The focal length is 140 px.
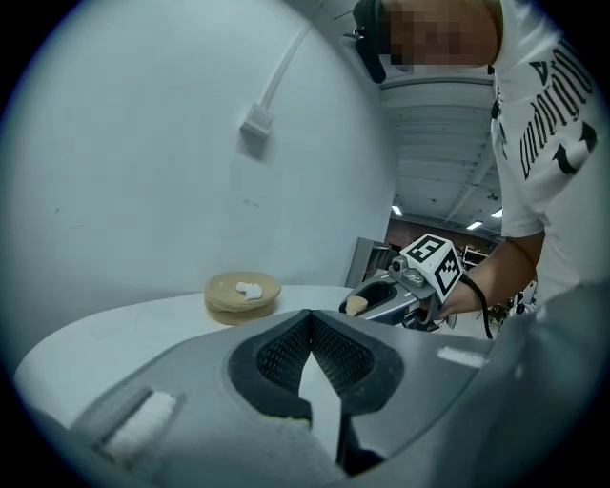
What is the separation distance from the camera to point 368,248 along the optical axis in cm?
113.2

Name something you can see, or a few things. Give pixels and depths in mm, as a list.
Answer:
- bottle cap (354, 304): 200 mm
- wall (238, 229): 461 mm

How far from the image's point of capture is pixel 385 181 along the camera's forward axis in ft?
4.644

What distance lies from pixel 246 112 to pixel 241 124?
0.043 meters

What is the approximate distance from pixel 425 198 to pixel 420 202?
31.7cm

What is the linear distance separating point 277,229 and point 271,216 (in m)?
0.062

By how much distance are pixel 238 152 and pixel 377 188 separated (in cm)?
128.2

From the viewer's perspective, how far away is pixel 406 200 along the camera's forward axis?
3918mm

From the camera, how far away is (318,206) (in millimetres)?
721

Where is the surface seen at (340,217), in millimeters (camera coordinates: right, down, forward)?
(215, -155, 902)

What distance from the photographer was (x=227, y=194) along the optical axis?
404 mm

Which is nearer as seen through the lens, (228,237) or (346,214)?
(228,237)

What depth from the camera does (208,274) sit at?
0.416 metres

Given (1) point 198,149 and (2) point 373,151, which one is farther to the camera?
(2) point 373,151

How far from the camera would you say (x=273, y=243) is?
0.579m

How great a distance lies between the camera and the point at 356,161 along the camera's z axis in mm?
883

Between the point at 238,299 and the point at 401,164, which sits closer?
the point at 238,299

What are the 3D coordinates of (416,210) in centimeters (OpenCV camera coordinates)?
(377.5, -109.1, 420.0)
